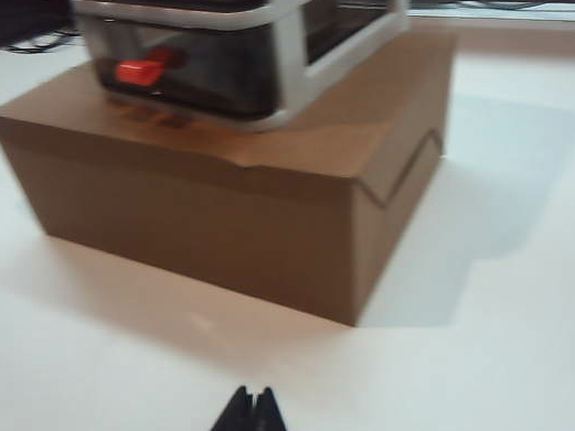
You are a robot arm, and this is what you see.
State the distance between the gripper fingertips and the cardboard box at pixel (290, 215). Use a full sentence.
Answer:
The cardboard box at pixel (290, 215) lies roughly 0.140 meters from the fingertips.
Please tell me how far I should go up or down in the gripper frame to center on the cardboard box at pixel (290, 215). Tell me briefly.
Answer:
Go 0.040 meters down.
